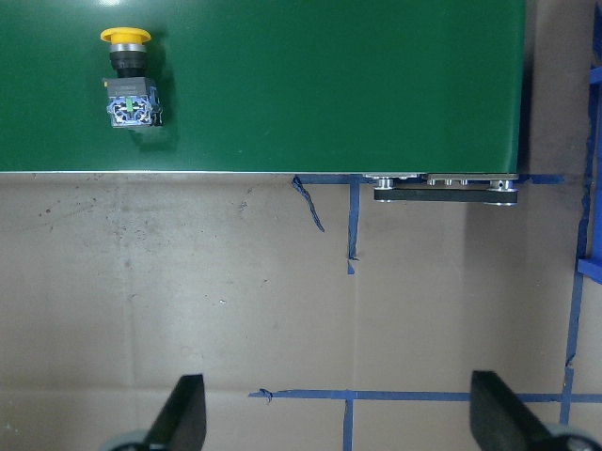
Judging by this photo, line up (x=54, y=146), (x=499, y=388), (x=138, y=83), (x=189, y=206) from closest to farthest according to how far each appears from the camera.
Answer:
(x=499, y=388), (x=138, y=83), (x=54, y=146), (x=189, y=206)

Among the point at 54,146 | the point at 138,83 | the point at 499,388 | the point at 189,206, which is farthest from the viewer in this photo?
the point at 189,206

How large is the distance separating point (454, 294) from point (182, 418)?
40.0 centimetres

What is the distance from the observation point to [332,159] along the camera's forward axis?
1.259 ft

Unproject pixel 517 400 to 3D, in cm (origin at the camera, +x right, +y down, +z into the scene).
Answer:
(6.0, 4.9, 12.3)

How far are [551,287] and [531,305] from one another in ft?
0.093

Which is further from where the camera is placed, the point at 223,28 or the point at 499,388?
the point at 223,28

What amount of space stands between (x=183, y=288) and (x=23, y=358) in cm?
20.7

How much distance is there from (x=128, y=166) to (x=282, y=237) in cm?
16.8

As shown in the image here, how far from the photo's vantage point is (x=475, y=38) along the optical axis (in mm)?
367

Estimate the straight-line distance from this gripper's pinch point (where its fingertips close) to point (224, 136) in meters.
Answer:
0.276

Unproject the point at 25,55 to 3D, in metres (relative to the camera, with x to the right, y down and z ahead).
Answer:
(-0.245, -0.150, 0.384)

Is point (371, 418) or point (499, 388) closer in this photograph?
point (499, 388)

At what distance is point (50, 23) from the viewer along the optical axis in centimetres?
37.9

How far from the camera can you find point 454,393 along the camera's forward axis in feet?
1.587

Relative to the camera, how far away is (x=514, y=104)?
374 mm

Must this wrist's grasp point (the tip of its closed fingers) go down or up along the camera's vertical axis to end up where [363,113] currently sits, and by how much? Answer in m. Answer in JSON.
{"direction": "up", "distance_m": 0.155}

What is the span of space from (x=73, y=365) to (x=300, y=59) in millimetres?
415

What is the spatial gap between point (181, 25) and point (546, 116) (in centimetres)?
36.2

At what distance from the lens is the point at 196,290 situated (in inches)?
18.86

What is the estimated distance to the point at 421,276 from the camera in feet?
1.534

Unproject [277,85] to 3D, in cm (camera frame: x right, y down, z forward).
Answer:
(-2.2, -12.2, 37.9)

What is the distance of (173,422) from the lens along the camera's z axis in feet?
0.378

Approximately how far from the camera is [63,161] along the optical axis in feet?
1.288

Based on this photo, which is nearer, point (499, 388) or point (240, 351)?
point (499, 388)

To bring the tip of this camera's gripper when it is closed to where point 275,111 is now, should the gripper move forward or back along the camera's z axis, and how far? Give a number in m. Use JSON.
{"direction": "forward", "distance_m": 0.222}

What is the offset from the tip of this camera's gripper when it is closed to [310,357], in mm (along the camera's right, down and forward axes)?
(-3, 89, 324)
